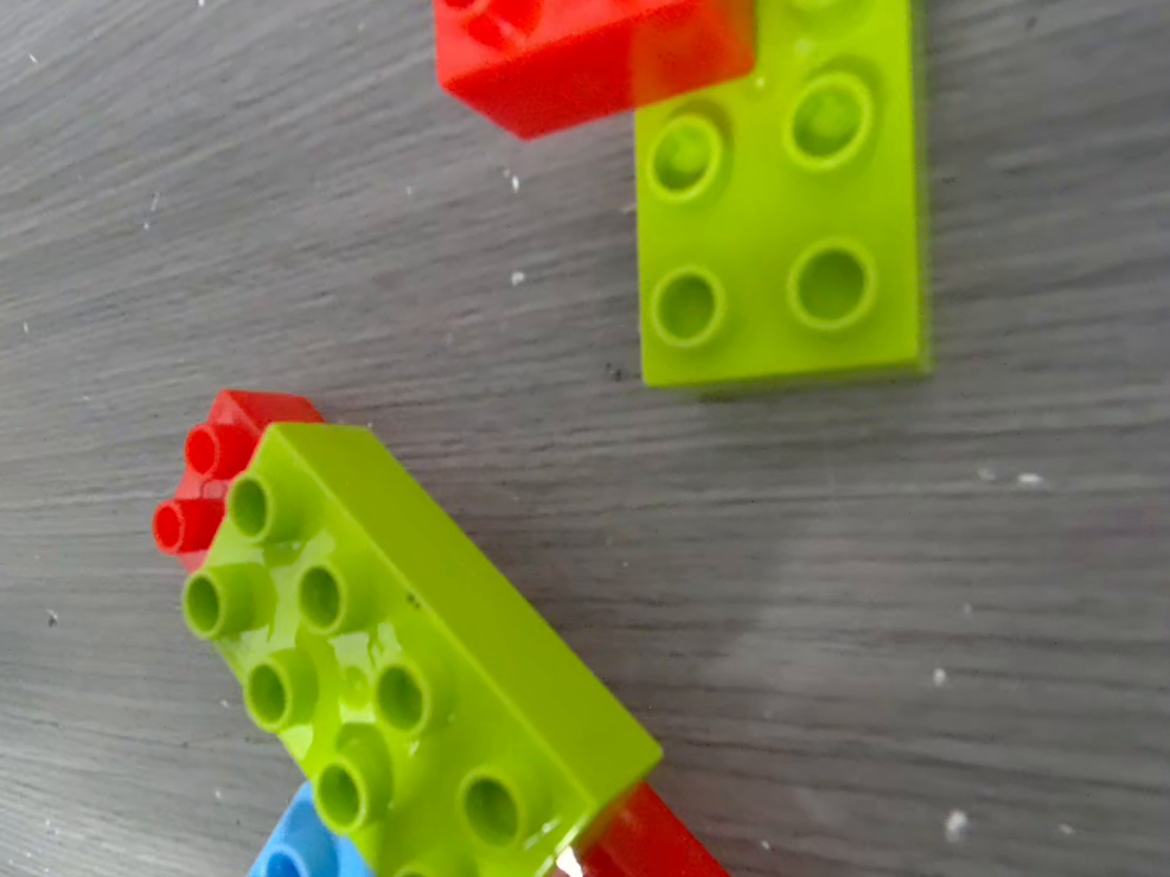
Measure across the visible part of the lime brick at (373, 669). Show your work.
Real span ≈ 5.9 cm
Opposite edges: (227, 509), (553, 866)
Span in pixels = √((553 - 227)² + (866 - 509)²) = 483 px
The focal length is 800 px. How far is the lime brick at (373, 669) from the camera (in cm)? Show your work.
Distance from the camera = focal length · real span / span in pixels = 800 · 5.9 / 483 = 9.8 cm
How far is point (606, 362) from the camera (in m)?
0.124
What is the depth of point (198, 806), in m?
0.182
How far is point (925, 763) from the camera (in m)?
0.103
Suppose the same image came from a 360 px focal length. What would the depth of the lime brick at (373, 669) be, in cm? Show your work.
Distance from the camera = focal length · real span / span in pixels = 360 · 5.9 / 483 = 4.4 cm
